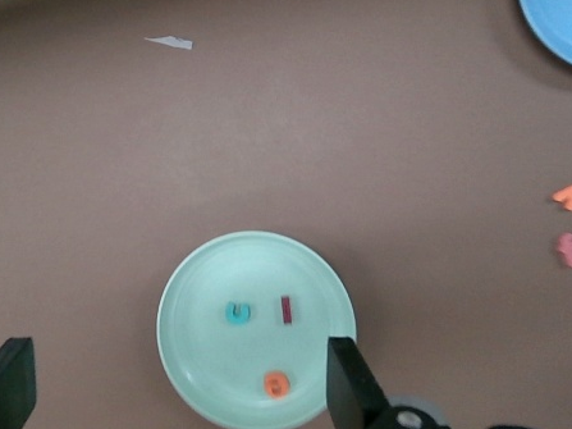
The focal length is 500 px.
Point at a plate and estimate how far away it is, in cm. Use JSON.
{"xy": [251, 309], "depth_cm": 51.1}
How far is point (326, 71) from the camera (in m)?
0.52
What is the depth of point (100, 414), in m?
0.53
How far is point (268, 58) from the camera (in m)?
0.53
